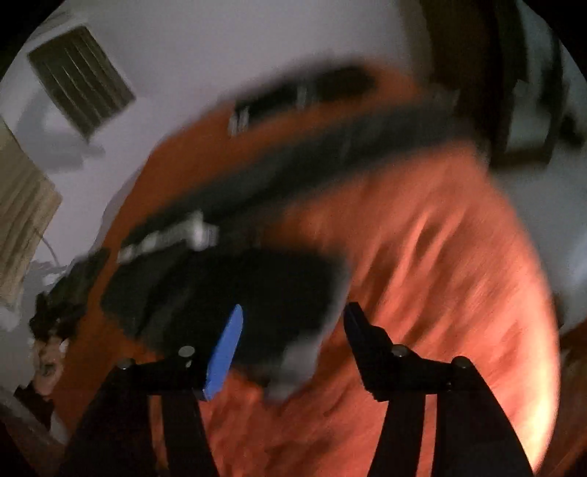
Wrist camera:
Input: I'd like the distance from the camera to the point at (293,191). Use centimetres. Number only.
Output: 39.4
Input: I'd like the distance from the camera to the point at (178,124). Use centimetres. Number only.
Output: 117.8
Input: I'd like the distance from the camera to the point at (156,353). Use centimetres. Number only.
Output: 31.2
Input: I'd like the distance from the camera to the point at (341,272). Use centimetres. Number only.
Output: 27.4
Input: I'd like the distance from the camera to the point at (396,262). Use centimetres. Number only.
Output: 25.7
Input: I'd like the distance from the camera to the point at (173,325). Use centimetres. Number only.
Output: 32.7
